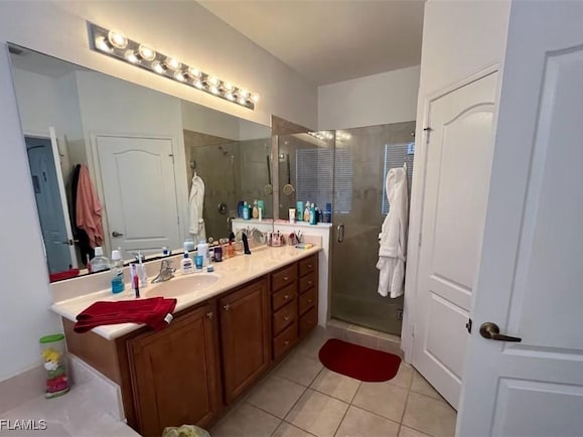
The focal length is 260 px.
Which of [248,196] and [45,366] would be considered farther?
[248,196]

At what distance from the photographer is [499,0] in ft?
4.19

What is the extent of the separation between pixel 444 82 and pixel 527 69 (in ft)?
3.40

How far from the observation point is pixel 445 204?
1716 millimetres

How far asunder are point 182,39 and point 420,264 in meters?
2.34

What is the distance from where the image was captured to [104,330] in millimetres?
1048

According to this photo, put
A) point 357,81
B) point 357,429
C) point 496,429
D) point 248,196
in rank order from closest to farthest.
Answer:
point 496,429 → point 357,429 → point 248,196 → point 357,81

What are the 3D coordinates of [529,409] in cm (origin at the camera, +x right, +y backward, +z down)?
(86, -92, 69)

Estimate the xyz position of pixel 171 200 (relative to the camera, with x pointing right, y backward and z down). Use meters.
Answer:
(-0.83, -1.83, -0.12)

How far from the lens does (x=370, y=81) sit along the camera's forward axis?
305 centimetres

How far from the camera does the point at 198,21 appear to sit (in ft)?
6.17

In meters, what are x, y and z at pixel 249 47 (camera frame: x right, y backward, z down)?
(-0.37, -2.31, -1.51)

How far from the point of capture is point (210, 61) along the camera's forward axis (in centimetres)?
201

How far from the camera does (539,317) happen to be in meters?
0.86

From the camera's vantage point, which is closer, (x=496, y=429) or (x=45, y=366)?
(x=496, y=429)

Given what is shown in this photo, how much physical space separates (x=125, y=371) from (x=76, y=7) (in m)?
1.73

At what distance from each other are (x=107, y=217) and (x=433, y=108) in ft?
7.21

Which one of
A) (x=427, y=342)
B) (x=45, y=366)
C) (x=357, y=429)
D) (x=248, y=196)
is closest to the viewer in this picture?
(x=45, y=366)

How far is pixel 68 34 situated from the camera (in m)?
1.29

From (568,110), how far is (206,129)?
78.7 inches

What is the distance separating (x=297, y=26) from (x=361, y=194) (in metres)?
1.55

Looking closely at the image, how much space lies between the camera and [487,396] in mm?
972
